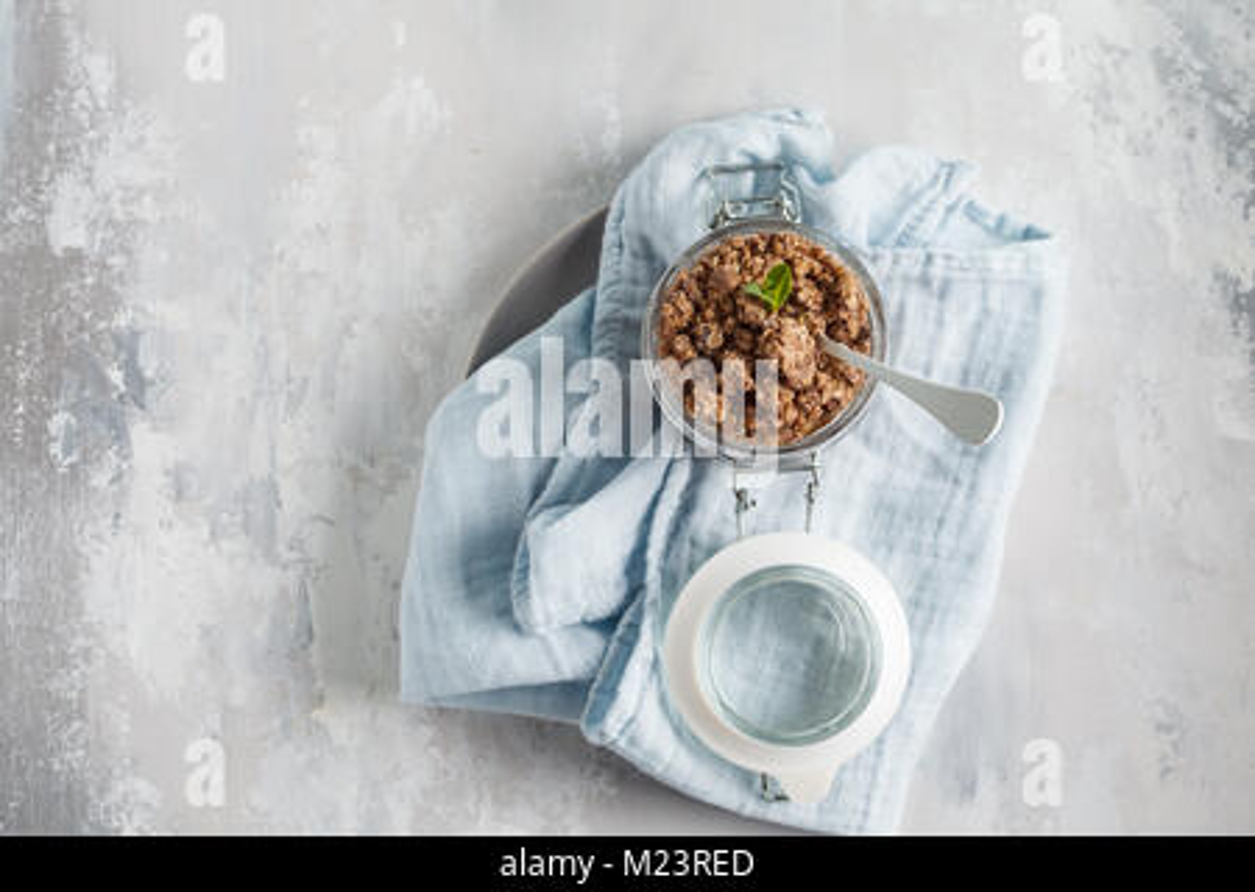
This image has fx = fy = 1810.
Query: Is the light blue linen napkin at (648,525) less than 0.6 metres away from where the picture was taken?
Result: no
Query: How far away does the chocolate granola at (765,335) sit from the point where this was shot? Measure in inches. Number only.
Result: 28.3
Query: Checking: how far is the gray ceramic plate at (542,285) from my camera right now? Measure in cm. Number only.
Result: 82.6
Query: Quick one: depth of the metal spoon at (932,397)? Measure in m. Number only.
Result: 0.724
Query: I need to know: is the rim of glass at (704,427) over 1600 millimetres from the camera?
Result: no
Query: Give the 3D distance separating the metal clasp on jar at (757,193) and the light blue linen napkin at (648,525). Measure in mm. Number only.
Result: 156
